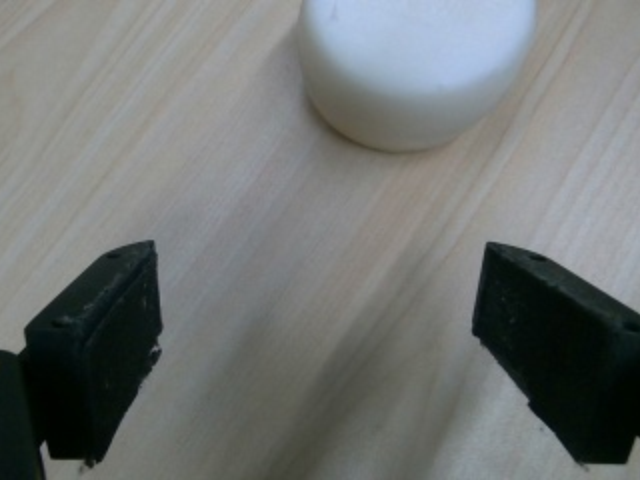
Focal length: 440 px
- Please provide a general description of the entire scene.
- The photo shows a pale surface with a wood grain, viewed from above. A smooth, rounded white object rests near the top edge and is partly cut off by the frame. Two black gripper jaws, with some worn or marked areas, extend into view from the left and right sides.
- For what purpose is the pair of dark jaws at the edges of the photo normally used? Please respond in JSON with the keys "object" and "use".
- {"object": "gripper jaws", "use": "grasping and holding objects"}
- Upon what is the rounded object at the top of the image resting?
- On the wood-grained surface.
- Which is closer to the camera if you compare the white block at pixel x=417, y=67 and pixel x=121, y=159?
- The white block at pixel x=417, y=67.
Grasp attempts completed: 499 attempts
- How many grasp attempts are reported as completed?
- A total of 499 grasp attempts have been completed.
